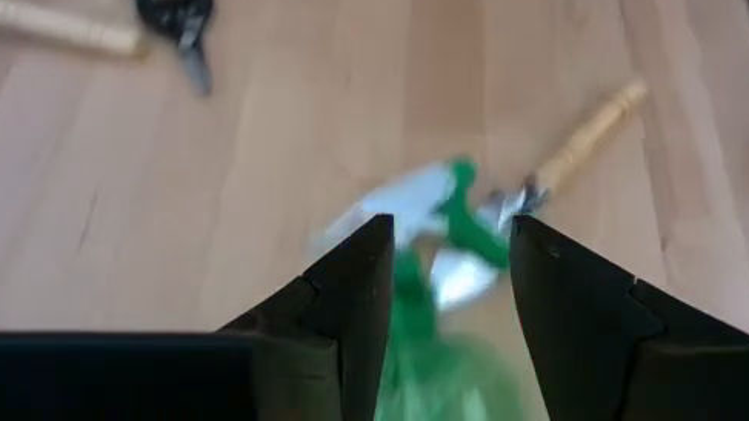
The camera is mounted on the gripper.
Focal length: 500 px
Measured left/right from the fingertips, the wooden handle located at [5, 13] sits 249 mm to the left.
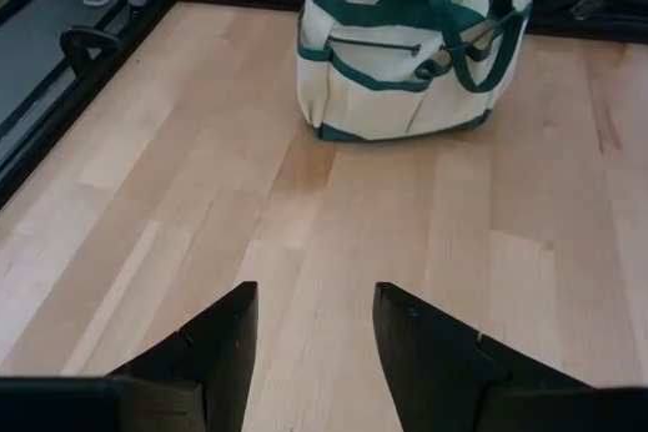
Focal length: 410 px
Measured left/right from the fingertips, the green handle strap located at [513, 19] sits 163 mm to the right.
